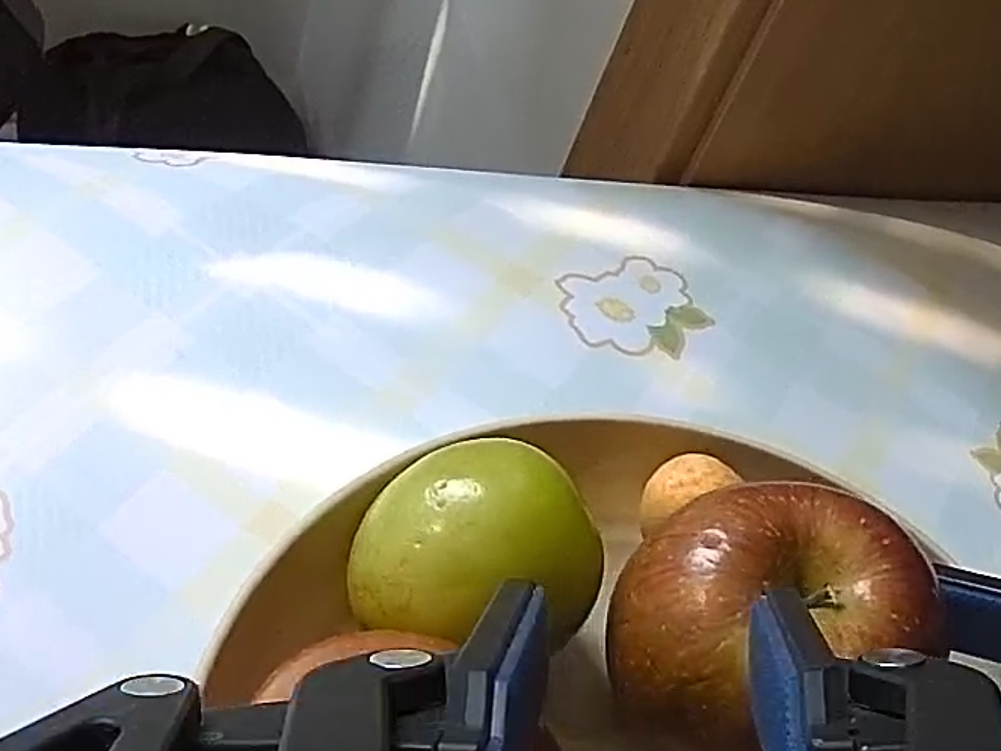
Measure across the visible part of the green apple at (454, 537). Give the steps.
True size ~ 4.5 cm
Endpoints: (357, 532), (601, 546)
Size in pixels = sqrt((601 - 357)**2 + (546 - 532)**2) = 244 px
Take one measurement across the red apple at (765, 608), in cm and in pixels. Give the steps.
True size ~ 6.2 cm
Endpoints: (616, 701), (897, 526)
Size in pixels = sqrt((897 - 616)**2 + (701 - 526)**2) = 331 px
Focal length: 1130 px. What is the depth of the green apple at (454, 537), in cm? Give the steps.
Distance = focal length * true size / size in pixels = 1130 * 4.5 / 244 = 20.8 cm
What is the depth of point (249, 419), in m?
0.25
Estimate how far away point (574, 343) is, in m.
0.30
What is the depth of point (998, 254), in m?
0.41
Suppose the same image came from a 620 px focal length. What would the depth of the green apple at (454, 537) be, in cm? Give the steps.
Distance = focal length * true size / size in pixels = 620 * 4.5 / 244 = 11.4 cm
